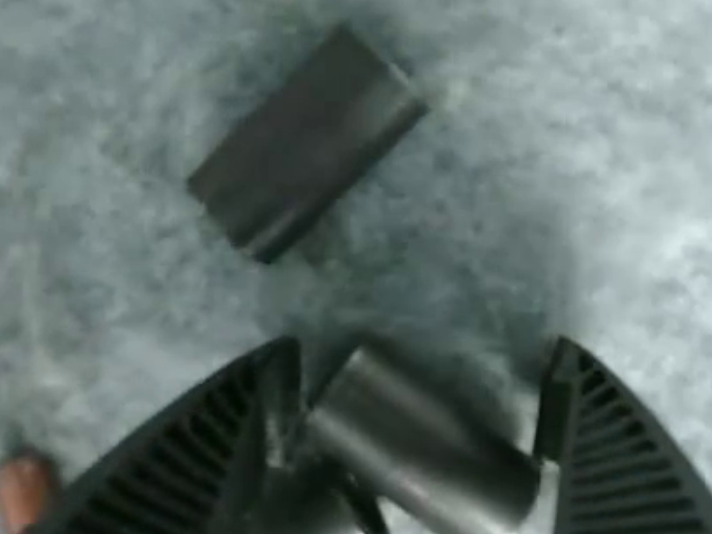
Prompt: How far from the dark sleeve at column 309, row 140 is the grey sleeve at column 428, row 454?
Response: Approx. 4.5 cm.

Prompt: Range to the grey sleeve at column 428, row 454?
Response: Approx. 10.8 cm.

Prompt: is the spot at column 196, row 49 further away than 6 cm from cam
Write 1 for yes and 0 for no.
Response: 1

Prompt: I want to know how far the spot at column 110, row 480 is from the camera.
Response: Approx. 9.2 cm.

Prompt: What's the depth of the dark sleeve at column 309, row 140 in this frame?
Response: Approx. 10.6 cm.

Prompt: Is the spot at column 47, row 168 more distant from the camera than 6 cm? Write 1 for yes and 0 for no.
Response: 1

